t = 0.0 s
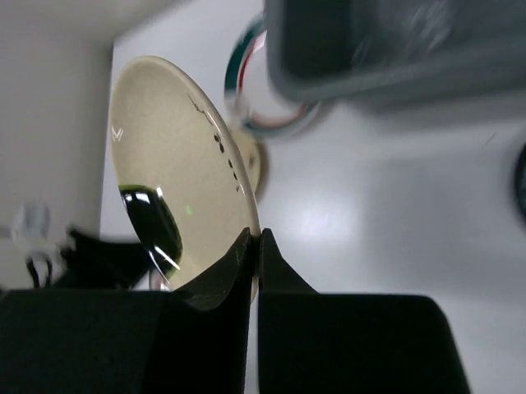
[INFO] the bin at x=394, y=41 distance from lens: 0.36 metres
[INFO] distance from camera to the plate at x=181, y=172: 0.19 metres
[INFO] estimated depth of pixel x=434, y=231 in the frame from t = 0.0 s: 0.33 metres
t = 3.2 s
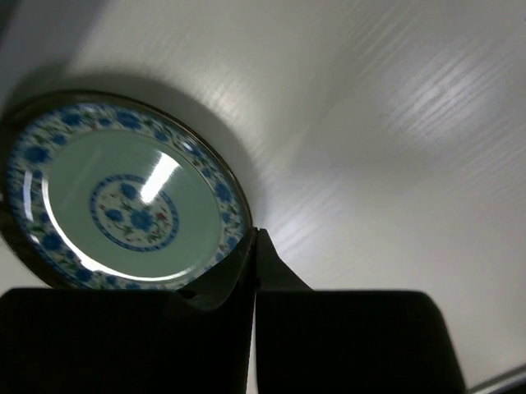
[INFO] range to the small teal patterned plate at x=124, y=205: 0.19 metres
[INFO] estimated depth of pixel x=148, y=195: 0.18 metres
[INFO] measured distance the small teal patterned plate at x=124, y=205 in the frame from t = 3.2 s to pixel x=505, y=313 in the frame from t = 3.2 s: 0.26 metres
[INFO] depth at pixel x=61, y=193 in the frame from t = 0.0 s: 0.72 metres
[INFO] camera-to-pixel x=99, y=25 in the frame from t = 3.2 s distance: 0.14 metres
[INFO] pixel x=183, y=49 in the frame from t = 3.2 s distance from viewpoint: 0.15 metres
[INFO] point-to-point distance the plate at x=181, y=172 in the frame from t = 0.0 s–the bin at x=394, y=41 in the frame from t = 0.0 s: 0.31 metres
